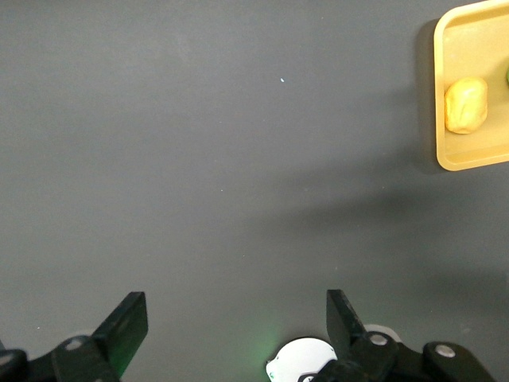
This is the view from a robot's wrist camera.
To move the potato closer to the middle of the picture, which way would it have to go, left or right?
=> Left
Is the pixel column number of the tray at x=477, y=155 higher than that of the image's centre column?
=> Yes
